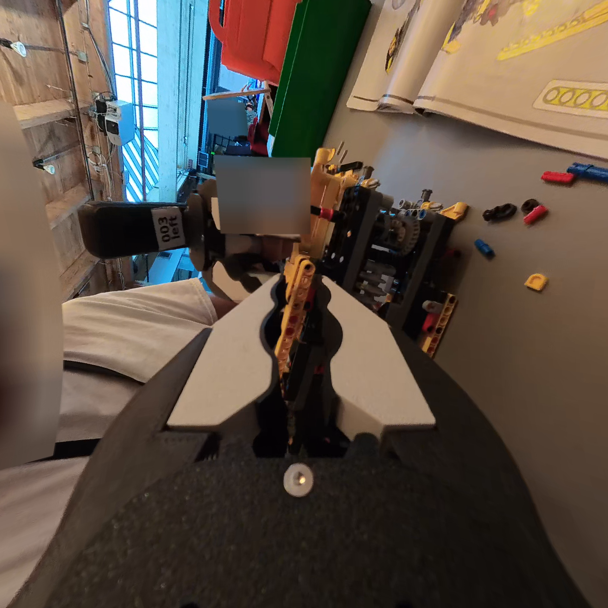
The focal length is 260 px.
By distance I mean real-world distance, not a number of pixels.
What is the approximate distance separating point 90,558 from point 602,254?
7.82 inches

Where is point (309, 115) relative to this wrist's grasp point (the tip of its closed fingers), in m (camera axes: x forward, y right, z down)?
(0.359, 0.012, -0.364)

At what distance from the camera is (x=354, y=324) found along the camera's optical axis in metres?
0.096

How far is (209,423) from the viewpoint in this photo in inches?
2.50

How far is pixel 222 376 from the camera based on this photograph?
0.249 feet

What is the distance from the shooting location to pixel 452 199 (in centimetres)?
20.4

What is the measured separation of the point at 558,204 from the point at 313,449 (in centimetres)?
20.9

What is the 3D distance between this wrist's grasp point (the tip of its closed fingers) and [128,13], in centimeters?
696.4

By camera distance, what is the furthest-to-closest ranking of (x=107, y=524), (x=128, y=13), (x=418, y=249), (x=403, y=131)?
(x=128, y=13) > (x=403, y=131) > (x=418, y=249) > (x=107, y=524)

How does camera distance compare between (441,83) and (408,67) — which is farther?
(408,67)

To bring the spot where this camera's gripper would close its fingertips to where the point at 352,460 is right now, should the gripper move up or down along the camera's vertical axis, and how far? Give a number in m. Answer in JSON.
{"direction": "down", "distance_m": 0.047}

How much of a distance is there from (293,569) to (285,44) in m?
1.189

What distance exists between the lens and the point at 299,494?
5.0cm

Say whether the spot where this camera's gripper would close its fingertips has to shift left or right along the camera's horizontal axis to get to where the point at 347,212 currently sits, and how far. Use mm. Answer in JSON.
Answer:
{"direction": "right", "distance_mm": 28}

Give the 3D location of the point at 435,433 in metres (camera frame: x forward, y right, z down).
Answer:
(0.061, 0.032, 0.031)

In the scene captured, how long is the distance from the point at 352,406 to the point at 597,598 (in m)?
0.144

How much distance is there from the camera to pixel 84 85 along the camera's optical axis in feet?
12.215

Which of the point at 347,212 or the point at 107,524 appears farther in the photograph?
the point at 347,212

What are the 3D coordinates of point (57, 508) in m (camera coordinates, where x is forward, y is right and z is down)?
(0.251, -0.242, 0.201)

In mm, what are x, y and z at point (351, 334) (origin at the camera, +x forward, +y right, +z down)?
(91, 17, 11)

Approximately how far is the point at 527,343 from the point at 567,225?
0.064 m

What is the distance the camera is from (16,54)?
293.1cm

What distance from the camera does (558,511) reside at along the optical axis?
0.386 feet

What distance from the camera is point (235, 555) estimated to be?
41 mm

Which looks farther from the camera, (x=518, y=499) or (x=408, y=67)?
(x=408, y=67)

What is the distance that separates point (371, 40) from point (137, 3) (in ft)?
21.806

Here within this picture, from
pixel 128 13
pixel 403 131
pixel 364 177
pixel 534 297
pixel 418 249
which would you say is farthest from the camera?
pixel 128 13
